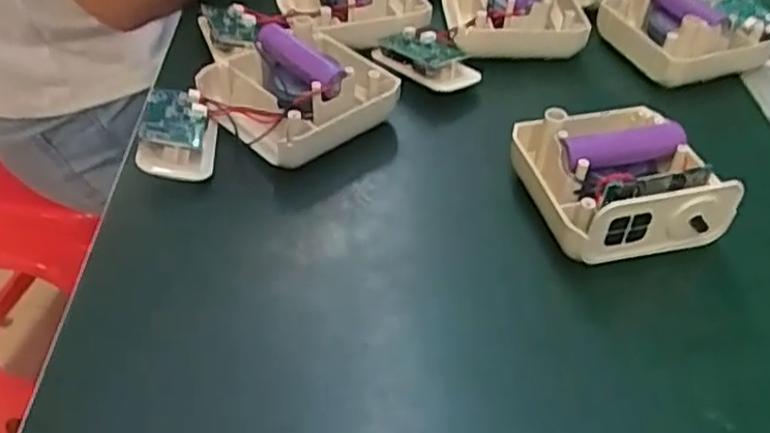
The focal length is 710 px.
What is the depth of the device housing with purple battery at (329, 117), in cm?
42.8
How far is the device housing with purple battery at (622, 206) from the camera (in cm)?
38.1
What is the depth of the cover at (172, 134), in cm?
40.3
